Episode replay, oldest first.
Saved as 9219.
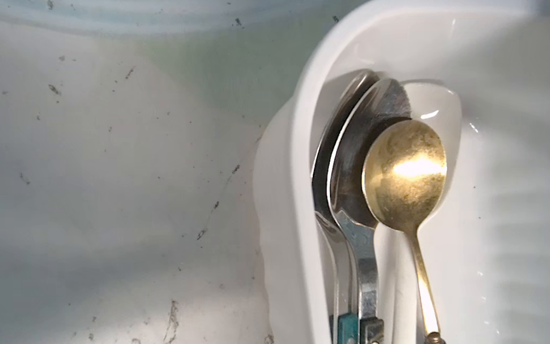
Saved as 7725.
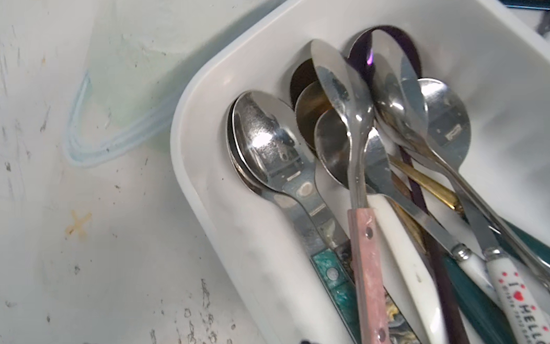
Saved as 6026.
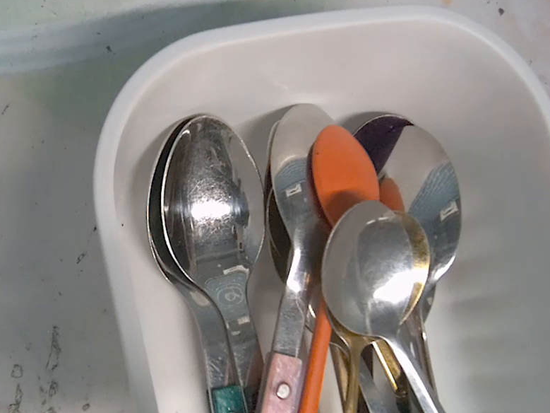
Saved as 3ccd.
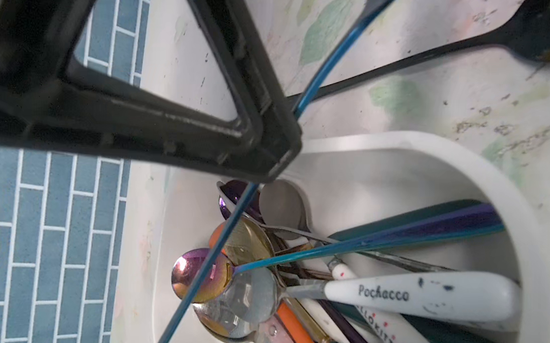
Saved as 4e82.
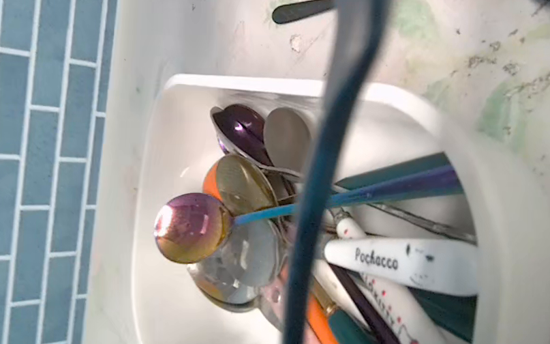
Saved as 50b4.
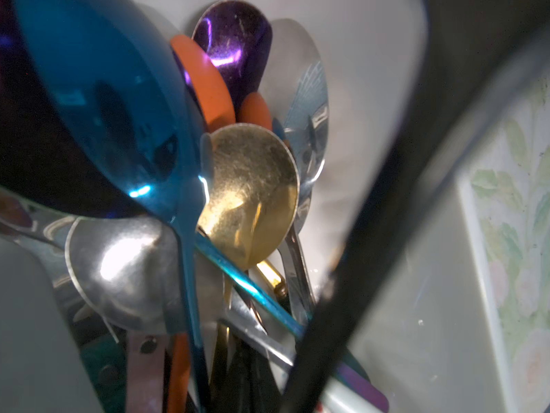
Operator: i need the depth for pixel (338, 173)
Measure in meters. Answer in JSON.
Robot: {"value_m": 0.132}
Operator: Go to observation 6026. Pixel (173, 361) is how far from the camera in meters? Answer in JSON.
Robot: {"value_m": 0.186}
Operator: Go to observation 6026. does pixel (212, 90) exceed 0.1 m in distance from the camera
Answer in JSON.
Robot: {"value": true}
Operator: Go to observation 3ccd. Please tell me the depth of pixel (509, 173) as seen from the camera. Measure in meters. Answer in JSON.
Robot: {"value_m": 0.160}
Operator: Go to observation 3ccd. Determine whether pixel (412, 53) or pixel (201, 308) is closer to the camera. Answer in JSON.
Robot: {"value": "pixel (412, 53)"}
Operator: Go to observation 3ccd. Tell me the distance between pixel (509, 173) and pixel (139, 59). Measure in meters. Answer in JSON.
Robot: {"value_m": 0.620}
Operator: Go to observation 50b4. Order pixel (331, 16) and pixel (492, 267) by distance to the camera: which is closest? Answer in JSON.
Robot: {"value": "pixel (331, 16)"}
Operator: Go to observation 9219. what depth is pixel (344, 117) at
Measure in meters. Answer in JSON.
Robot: {"value_m": 0.150}
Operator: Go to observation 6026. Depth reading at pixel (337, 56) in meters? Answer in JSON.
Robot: {"value_m": 0.200}
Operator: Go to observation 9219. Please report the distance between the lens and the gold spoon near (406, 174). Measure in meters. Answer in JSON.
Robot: {"value_m": 0.156}
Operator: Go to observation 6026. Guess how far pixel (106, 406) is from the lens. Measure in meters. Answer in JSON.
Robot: {"value_m": 0.173}
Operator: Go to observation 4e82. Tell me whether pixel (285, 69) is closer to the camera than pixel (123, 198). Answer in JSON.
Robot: {"value": true}
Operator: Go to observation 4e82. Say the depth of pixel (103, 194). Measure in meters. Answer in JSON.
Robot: {"value_m": 0.603}
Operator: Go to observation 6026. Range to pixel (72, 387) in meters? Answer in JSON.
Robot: {"value_m": 0.169}
